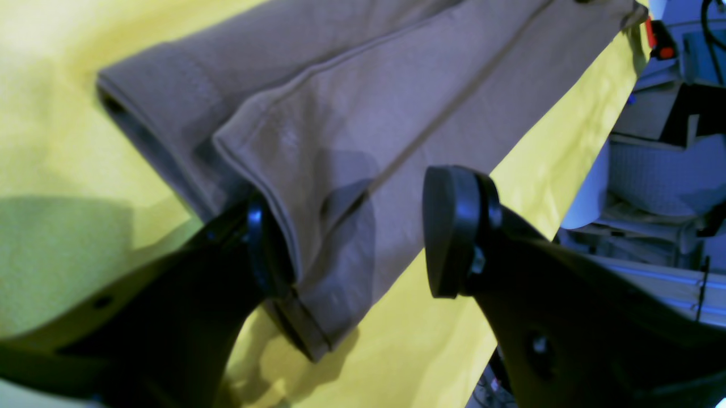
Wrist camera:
- Need to know the nearer one: the spot at pixel (397, 311) or the shirt at (352, 96). Reply in plain English.
- the shirt at (352, 96)
- Nearer to camera: the spot at pixel (647, 86), or the spot at pixel (119, 122)? Reply in plain English.
- The spot at pixel (119, 122) is closer to the camera.
- Give me the range from the camera to the spot at pixel (235, 36). I need it in cm. Reply in plain English.
- 11.7 cm or so.
